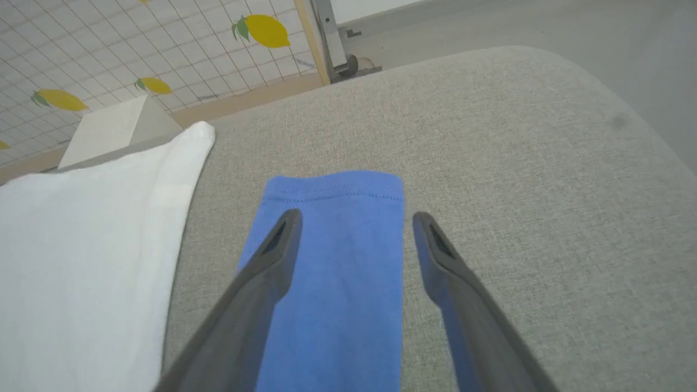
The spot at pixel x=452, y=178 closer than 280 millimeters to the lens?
Yes

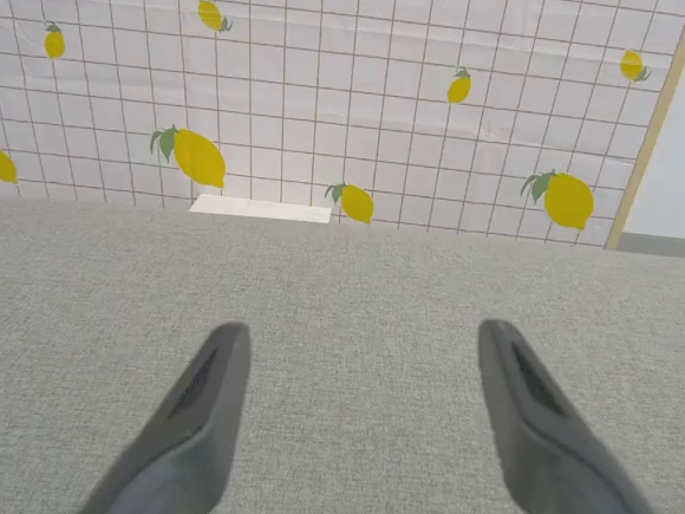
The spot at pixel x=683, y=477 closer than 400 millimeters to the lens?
Yes

